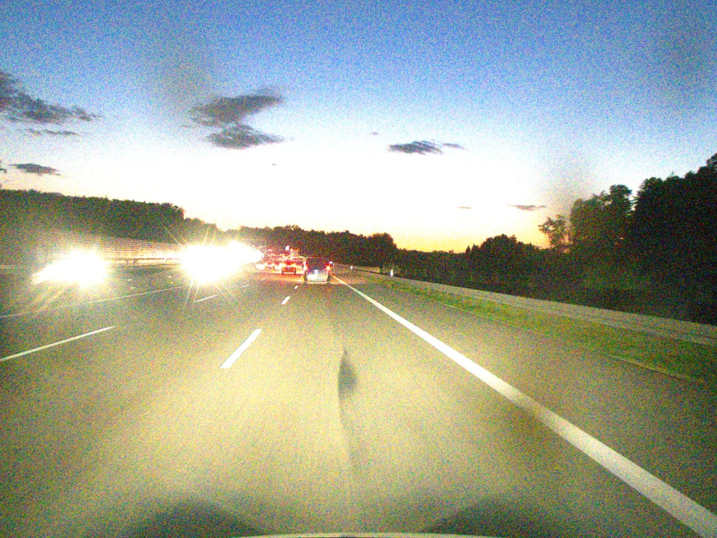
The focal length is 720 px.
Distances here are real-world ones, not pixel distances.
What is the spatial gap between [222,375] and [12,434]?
377 centimetres

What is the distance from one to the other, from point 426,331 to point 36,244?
222 feet

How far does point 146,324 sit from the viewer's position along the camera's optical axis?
17607 mm

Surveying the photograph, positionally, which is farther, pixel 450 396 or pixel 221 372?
pixel 221 372

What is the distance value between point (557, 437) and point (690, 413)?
223cm

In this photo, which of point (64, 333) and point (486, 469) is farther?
point (64, 333)

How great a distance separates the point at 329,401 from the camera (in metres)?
8.27

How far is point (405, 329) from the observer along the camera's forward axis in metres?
18.2

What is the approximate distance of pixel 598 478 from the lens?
5466mm

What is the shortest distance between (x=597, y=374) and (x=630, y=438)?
14.1 feet

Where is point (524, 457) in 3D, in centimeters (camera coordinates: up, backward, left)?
(-148, -598, -136)

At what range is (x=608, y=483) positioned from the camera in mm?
5314

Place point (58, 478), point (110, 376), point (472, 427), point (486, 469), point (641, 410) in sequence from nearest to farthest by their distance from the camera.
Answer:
point (58, 478) < point (486, 469) < point (472, 427) < point (641, 410) < point (110, 376)

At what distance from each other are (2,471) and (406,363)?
7265mm

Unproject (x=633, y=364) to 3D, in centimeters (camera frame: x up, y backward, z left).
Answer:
(-153, -1224, -459)

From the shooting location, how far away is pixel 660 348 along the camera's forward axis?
13.5 metres

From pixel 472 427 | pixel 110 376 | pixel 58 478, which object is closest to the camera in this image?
pixel 58 478

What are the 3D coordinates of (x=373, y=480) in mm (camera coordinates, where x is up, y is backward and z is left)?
(-1478, -5319, -109)

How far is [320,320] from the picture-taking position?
799 inches

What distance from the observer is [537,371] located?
1113cm

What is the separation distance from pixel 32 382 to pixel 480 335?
10520mm

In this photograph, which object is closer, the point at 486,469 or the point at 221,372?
the point at 486,469

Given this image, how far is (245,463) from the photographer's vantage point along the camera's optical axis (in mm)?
5627
